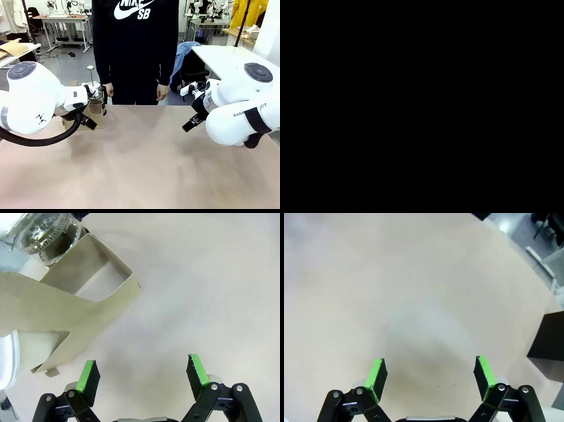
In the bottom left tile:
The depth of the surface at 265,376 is 205 mm.
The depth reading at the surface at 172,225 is 249 mm.
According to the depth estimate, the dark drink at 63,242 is 180 mm from the camera.
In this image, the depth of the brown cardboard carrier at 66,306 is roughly 129 mm.
